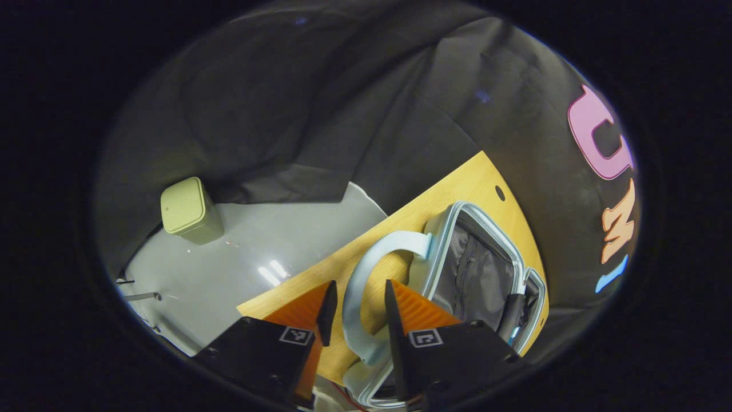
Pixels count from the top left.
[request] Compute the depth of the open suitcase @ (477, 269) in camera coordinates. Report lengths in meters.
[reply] 0.205
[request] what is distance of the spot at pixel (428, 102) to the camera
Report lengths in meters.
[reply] 0.519
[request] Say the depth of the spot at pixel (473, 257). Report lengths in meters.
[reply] 0.210
